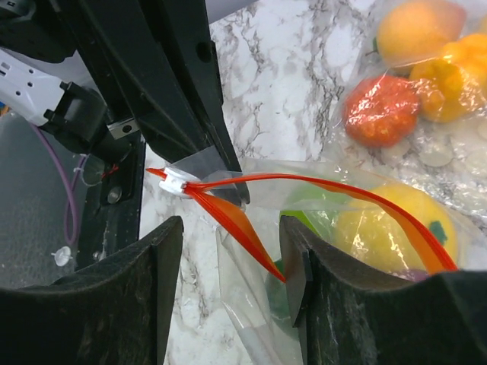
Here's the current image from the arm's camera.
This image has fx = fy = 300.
Tell me how far the end effector's fingertips are from the bag @ (x=409, y=117). In mm, please.
244
Tell me how far the end effector's fingertips are from the glossy yellow toy fruit @ (x=418, y=26). In mm, please.
298
